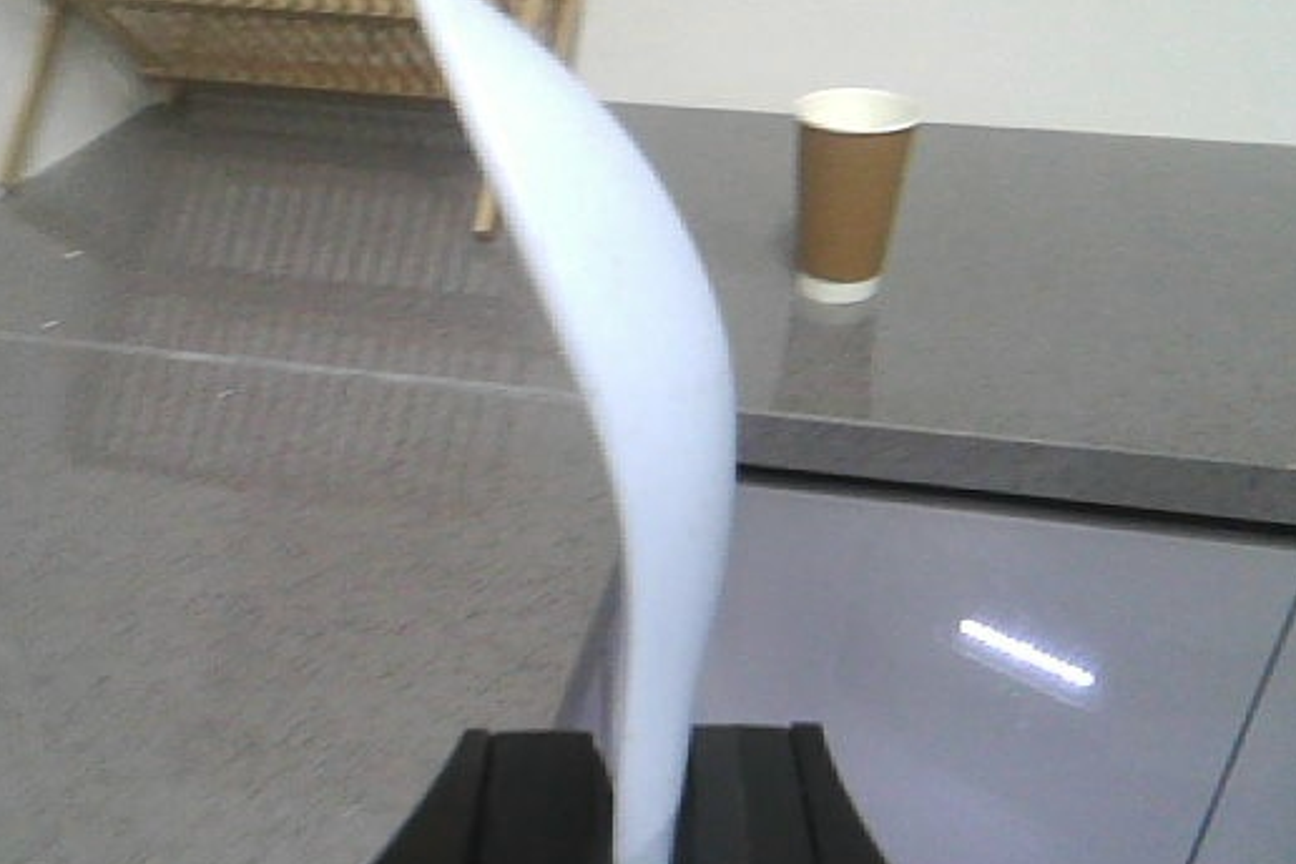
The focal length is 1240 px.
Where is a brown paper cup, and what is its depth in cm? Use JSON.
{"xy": [855, 139], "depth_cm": 82.6}
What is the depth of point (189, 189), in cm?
108.6
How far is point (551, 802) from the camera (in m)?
0.107
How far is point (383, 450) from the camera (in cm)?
75.9
